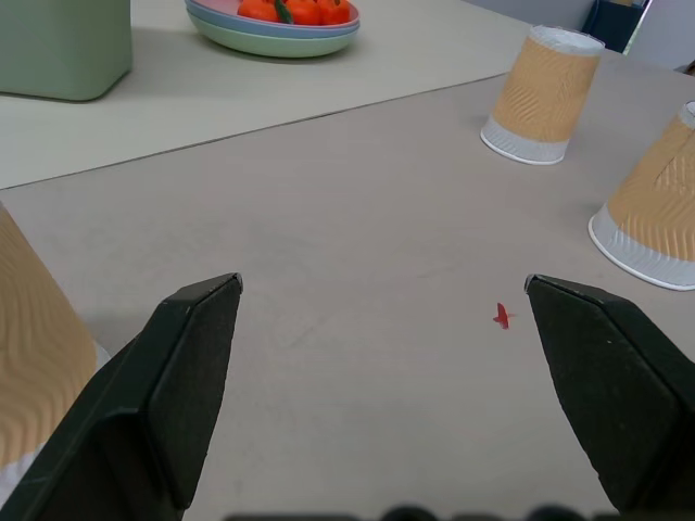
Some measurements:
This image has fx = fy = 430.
Query: quick check: the spot at pixel 617,486 or the spot at pixel 371,381 closer to cam?
Result: the spot at pixel 617,486
Query: quick check: the spot at pixel 312,398 or the spot at pixel 451,348 closer to cam?
Result: the spot at pixel 312,398
Query: quick check: the spot at pixel 371,319 or the spot at pixel 320,132 closer to cam?
Result: the spot at pixel 371,319
Query: Any idea how far the spot at pixel 637,413 is from the spot at pixel 320,132 (centimeters)?
Result: 30.5 centimeters
Query: Please compute the straight-line distance between the spot at pixel 617,486 and the spot at pixel 371,381. (Unit: centimeters)
Result: 11.1 centimeters
